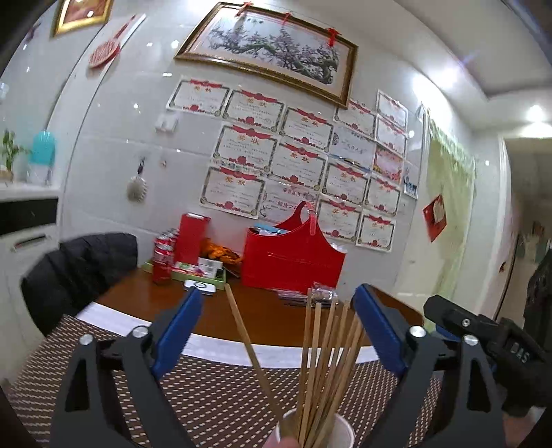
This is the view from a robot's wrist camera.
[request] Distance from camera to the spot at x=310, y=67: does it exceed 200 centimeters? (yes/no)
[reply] No.
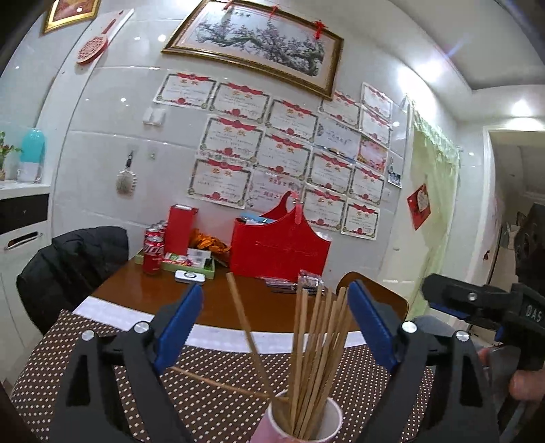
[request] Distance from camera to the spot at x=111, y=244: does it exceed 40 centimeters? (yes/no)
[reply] Yes.
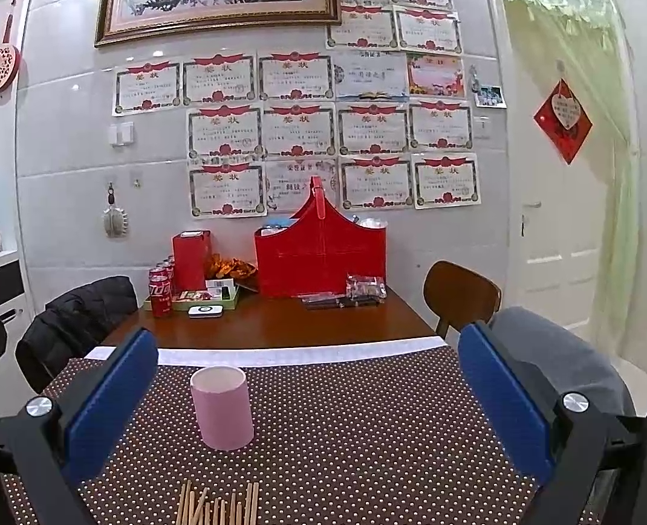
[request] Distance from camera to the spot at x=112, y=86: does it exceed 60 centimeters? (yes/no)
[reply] Yes.
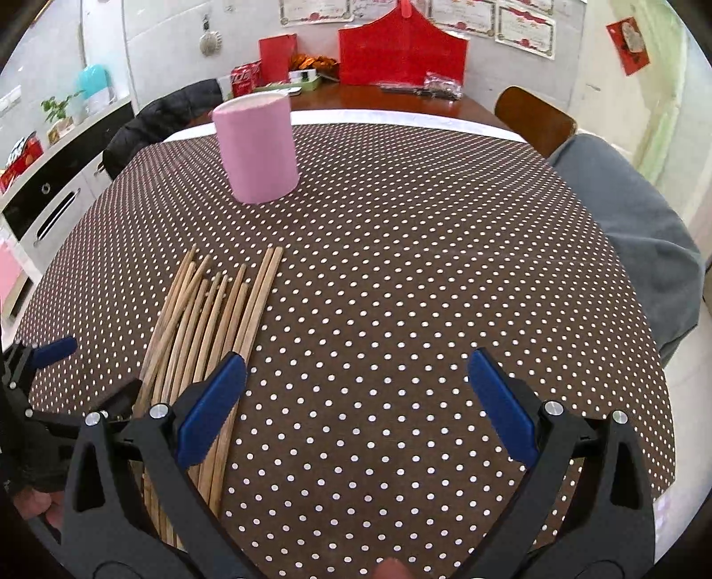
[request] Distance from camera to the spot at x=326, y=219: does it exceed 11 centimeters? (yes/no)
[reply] Yes.
